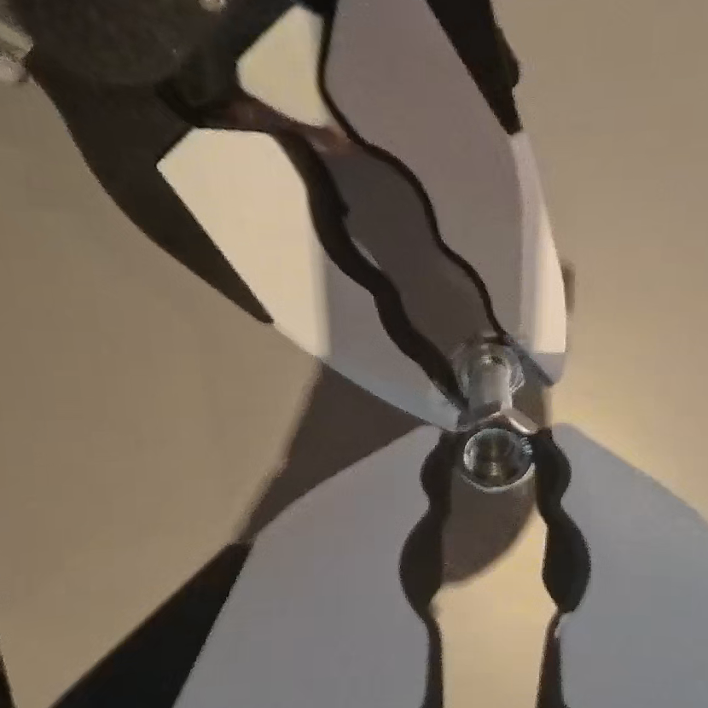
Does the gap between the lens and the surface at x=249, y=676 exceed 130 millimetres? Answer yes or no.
No

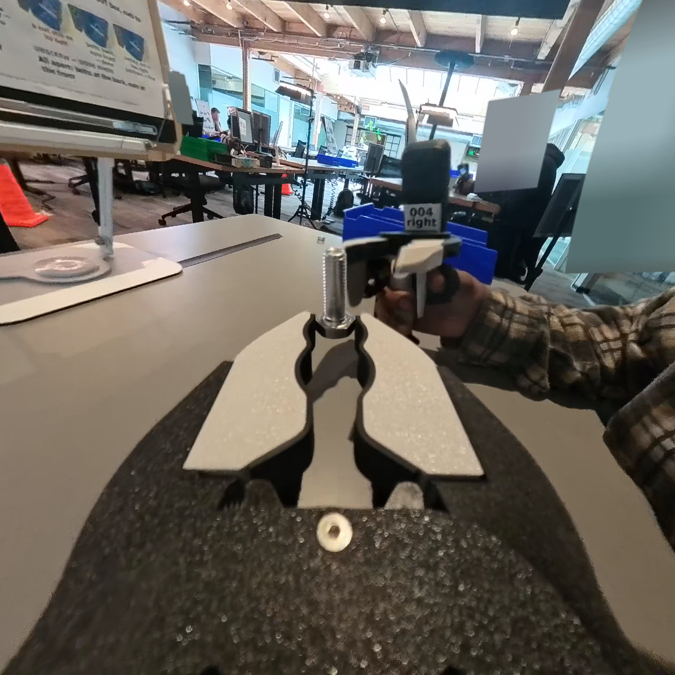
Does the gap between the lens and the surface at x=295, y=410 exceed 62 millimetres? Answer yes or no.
Yes

